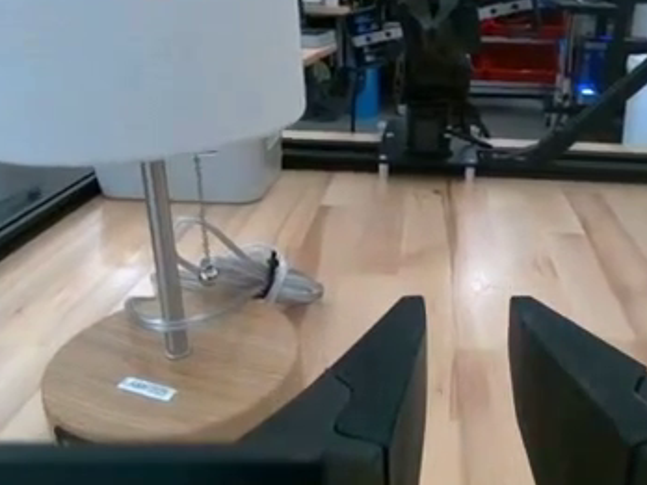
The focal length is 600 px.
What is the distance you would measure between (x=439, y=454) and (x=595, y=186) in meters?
0.500

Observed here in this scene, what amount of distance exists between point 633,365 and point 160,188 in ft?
0.920

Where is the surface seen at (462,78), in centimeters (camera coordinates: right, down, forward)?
(16.5, -19.5, 69.4)

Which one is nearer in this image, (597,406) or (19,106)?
(597,406)

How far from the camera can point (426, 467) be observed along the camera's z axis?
0.319 metres

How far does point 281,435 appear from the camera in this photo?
6.2 cm

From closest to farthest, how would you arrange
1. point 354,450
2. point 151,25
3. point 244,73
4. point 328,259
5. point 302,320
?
point 354,450, point 151,25, point 244,73, point 302,320, point 328,259

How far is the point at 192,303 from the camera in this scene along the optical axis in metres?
0.393

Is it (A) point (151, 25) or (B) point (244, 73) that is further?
(B) point (244, 73)

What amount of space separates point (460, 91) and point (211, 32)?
1.732 feet

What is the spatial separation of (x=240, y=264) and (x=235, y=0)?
213mm

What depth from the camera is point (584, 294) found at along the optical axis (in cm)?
47.0

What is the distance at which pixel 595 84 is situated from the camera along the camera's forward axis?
3.631m

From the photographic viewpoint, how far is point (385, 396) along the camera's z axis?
2.72 inches

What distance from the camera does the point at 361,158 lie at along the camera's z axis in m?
0.766

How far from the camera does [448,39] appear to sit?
0.534 m

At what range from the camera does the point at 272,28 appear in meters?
0.257

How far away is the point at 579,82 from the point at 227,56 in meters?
3.948

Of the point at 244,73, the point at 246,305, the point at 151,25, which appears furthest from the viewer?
the point at 246,305

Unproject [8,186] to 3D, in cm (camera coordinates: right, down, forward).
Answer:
(-148.6, -27.1, 311.7)

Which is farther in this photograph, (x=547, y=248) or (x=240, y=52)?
(x=547, y=248)

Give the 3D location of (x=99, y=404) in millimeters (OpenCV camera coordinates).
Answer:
(-114, 84, 335)

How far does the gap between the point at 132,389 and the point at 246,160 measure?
0.352m
